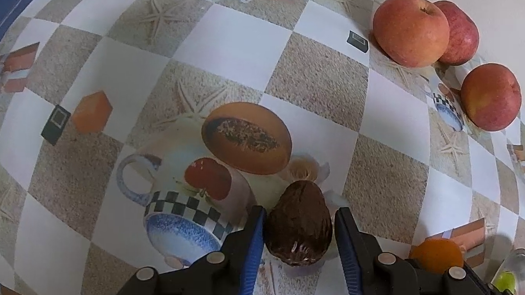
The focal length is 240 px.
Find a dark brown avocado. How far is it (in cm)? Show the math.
Position in the image: (297, 224)
Edges: (274, 205), (329, 245)
Span in the image = √((329 - 274)² + (245 - 205)²) = 68 px
Actual span ≈ 3.5 cm
Depth = focal length · actual span / span in the image = 240 · 3.5 / 68 = 12.4 cm
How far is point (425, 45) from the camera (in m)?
0.166
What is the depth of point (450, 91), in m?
0.228
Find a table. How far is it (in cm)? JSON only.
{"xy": [231, 47], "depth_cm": 14.9}
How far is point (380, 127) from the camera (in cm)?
16.5
